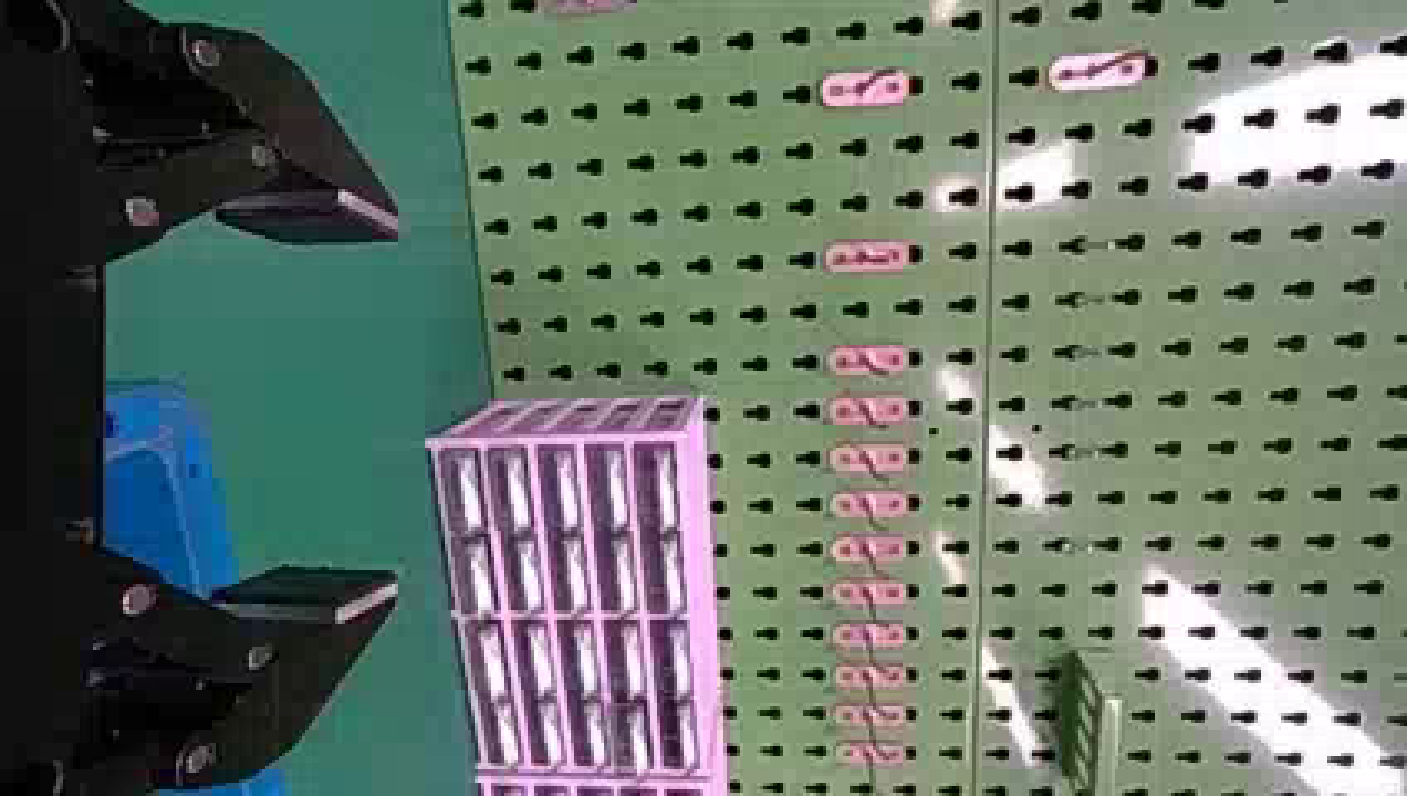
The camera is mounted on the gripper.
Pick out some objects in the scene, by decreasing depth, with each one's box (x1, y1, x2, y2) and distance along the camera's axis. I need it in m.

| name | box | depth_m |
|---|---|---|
| pink pegboard hook | [836, 743, 909, 766] | 0.801 |
| pink pegboard hook | [836, 703, 909, 730] | 0.790 |
| pink pegboard hook | [836, 663, 909, 690] | 0.778 |
| pink pegboard hook | [833, 624, 909, 650] | 0.769 |
| pink pegboard hook | [833, 580, 909, 607] | 0.758 |
| pink pegboard hook | [833, 537, 909, 564] | 0.747 |
| pink pegboard hook | [830, 491, 909, 521] | 0.735 |
| pink pegboard hook | [830, 444, 909, 478] | 0.726 |
| pink pegboard hook | [830, 395, 909, 428] | 0.713 |
| pink pegboard hook | [826, 345, 909, 378] | 0.703 |
| pink pegboard hook | [826, 239, 913, 272] | 0.679 |
| pink pegboard hook | [820, 70, 913, 109] | 0.641 |
| pink pegboard hook | [1049, 50, 1151, 93] | 0.623 |
| pink storage drawer rack | [428, 398, 727, 796] | 0.604 |
| blue plastic bin | [103, 385, 285, 796] | 0.240 |

